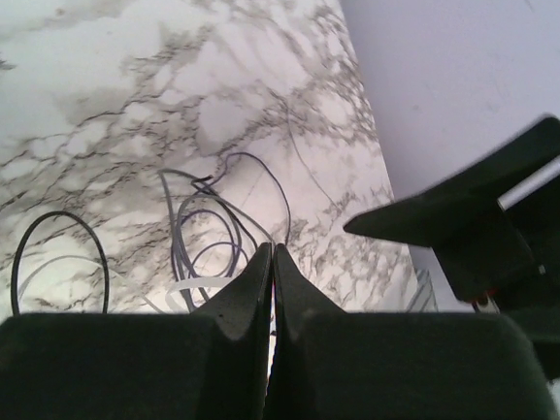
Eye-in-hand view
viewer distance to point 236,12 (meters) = 0.40
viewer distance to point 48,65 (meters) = 0.23
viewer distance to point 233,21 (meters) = 0.39
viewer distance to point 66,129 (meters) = 0.24
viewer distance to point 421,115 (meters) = 0.70
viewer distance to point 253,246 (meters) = 0.36
